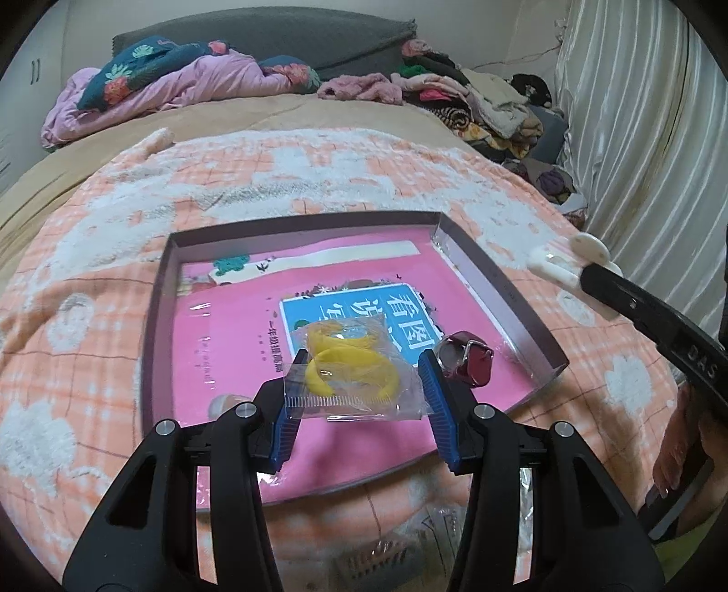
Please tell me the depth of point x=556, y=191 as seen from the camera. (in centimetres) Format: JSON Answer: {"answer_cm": 117.9}
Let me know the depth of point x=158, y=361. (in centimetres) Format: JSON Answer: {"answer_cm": 14.6}
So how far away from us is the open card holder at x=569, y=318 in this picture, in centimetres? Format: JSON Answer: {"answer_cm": null}
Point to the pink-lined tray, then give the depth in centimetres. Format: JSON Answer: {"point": [157, 328], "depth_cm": 15.9}
